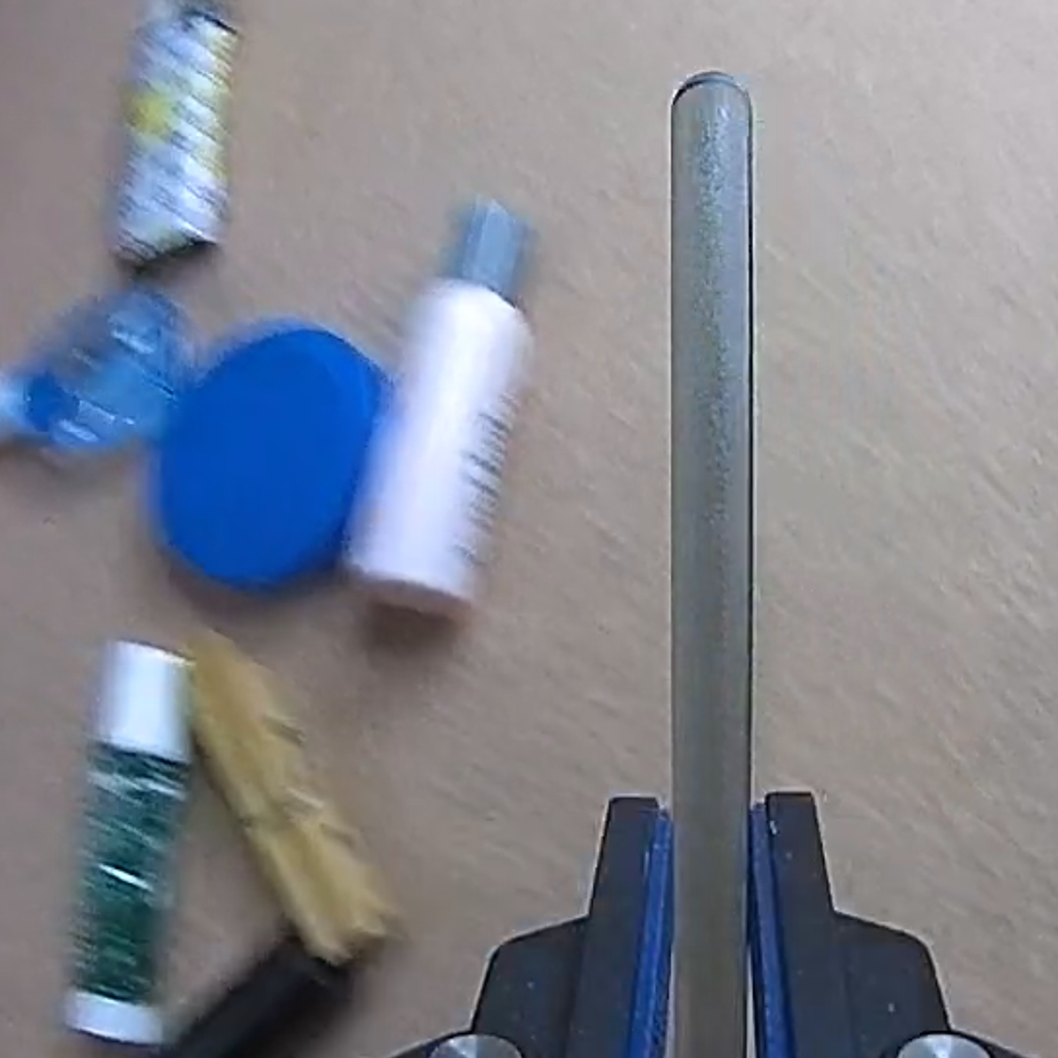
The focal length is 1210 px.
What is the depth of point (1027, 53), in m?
0.217
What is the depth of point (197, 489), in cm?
20.6
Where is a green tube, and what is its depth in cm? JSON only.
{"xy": [131, 841], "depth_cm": 18.8}
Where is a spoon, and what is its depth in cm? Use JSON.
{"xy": [714, 417], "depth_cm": 12.4}
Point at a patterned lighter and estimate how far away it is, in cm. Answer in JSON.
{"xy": [174, 121], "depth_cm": 24.3}
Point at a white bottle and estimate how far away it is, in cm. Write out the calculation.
Position in the image: (446, 436)
Endpoints: (389, 393), (514, 422)
Apparent size = sqrt((514 - 389)^2 + (422 - 393)^2) = 128 px
Actual size: about 2.2 cm
Distance from the camera = focal length * actual size / apparent size = 1210 * 2.2 / 128 = 20.8 cm
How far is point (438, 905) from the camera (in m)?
0.188
